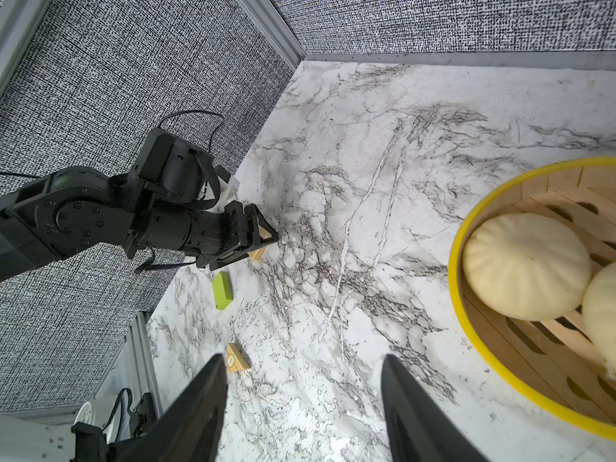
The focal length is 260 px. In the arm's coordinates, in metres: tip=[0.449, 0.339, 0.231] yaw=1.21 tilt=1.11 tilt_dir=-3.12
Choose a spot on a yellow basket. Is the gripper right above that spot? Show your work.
Yellow basket: pixel (462, 320)
Going straight down, the gripper lands at: (435, 373)
Offset right in the image ≈ 0.040 m
Offset up in the image ≈ 0.032 m
Image right, in the arm's axes = (cos(yaw), sin(yaw)) = (cos(1.21), sin(1.21)) = (0.353, 0.936)
Image up, in the arm's axes = (-sin(yaw), cos(yaw)) = (-0.936, 0.353)
Move = offset right × image right + offset up × image up = 0.040 × (0.353, 0.936) + 0.032 × (-0.936, 0.353) = (-0.016, 0.049) m
New position = tip + move = (0.449, 0.339) + (-0.016, 0.049) = (0.433, 0.388) m
Length of the move = √((-0.016)² + 0.049²) = 0.052 m
Lined up (within 0.02 m)? 0.052 ≥ 0.02, so no
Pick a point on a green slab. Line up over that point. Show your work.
Green slab: pixel (221, 291)
Going straight down, the gripper lands at: (435, 373)
Offset right in the image ≈ -0.330 m
Offset up in the image ≈ 0.126 m
Image right, in the arm's axes = (cos(yaw), sin(yaw)) = (cos(1.21), sin(1.21)) = (0.353, 0.936)
Image up, in the arm's axes = (-sin(yaw), cos(yaw)) = (-0.936, 0.353)
Move = offset right × image right + offset up × image up = -0.330 × (0.353, 0.936) + 0.126 × (-0.936, 0.353) = (-0.234, -0.264) m
New position = tip + move = (0.449, 0.339) + (-0.234, -0.264) = (0.215, 0.075) m
Length of the move = √((-0.234)² + (-0.264)²) = 0.353 m
Already lined up (within 0.02 m)? 0.353 ≥ 0.02, so no
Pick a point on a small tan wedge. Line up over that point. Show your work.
Small tan wedge: pixel (236, 359)
Going straight down, the gripper lands at: (435, 373)
Offset right in the image ≈ -0.275 m
Offset up in the image ≈ 0.021 m
Image right, in the arm's axes = (cos(yaw), sin(yaw)) = (cos(1.21), sin(1.21)) = (0.353, 0.936)
Image up, in the arm's axes = (-sin(yaw), cos(yaw)) = (-0.936, 0.353)
Move = offset right × image right + offset up × image up = -0.275 × (0.353, 0.936) + 0.021 × (-0.936, 0.353) = (-0.117, -0.250) m
New position = tip + move = (0.449, 0.339) + (-0.117, -0.250) = (0.332, 0.089) m
Length of the move = √((-0.117)² + (-0.250)²) = 0.276 m
Already lined up (within 0.02 m)? 0.276 ≥ 0.02, so no
